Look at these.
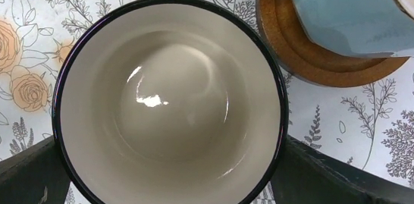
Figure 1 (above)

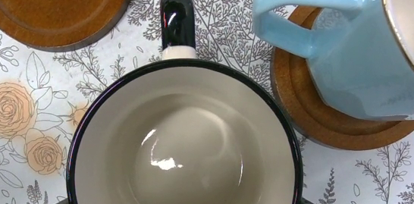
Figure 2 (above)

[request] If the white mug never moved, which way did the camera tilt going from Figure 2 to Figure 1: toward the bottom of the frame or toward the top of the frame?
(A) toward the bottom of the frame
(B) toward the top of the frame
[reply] (A) toward the bottom of the frame
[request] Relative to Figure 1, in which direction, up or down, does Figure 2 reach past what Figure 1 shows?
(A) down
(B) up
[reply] (B) up
